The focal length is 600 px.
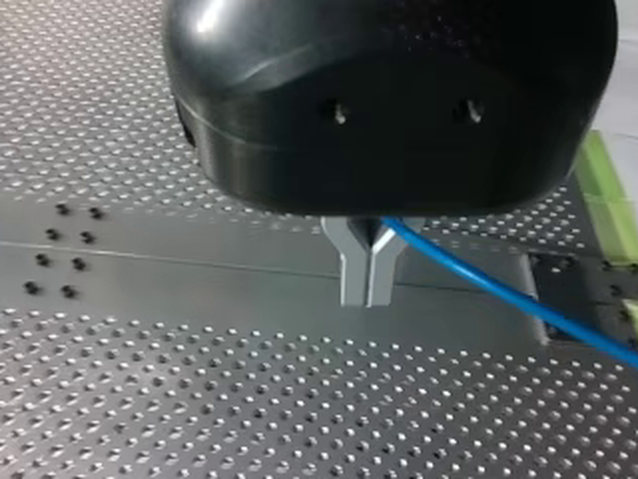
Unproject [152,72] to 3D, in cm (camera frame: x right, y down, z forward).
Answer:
(-19.5, -19.5, 72.0)

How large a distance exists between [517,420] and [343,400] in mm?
142

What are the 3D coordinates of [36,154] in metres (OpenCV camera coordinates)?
(-0.282, -0.084, 0.613)

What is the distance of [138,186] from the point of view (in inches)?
23.67

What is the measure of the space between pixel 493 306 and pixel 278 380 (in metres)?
0.21

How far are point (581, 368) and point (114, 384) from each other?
39.0 centimetres

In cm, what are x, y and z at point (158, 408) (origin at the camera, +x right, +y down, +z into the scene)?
(-12.2, 12.8, 45.7)

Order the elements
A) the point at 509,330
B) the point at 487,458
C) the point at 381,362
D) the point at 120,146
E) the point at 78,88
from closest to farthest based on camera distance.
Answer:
1. the point at 487,458
2. the point at 381,362
3. the point at 509,330
4. the point at 120,146
5. the point at 78,88

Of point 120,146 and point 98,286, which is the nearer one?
point 98,286

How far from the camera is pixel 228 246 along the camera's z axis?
56.6 centimetres

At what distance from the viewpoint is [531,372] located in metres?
0.52

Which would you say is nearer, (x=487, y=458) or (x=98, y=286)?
(x=487, y=458)

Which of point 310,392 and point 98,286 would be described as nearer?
point 310,392

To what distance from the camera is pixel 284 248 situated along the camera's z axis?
22.55 inches

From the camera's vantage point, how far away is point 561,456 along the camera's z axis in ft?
1.54

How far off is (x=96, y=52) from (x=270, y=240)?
1.137 feet

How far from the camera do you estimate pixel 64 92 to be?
678 millimetres

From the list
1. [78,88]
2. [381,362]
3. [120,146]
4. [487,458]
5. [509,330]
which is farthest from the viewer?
[78,88]

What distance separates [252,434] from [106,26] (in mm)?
559

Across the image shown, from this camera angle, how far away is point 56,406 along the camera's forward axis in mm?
450

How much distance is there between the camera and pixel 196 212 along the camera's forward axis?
58.8cm

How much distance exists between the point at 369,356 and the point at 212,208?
214 mm

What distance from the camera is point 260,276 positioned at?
0.55 m
